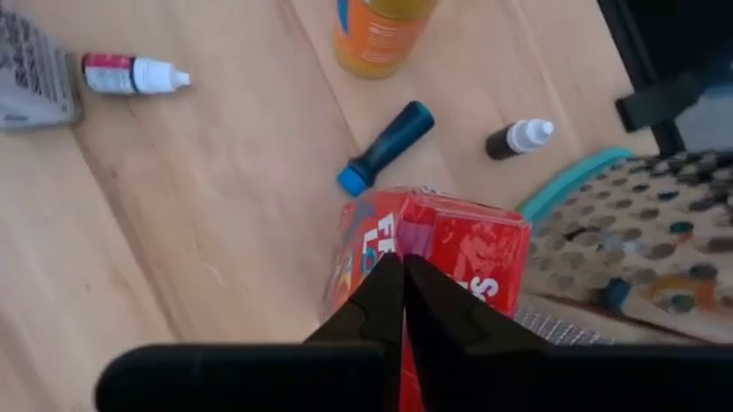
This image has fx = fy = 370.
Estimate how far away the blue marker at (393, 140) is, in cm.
21.2
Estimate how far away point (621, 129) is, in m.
0.252
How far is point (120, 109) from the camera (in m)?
0.195
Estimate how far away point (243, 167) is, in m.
0.206
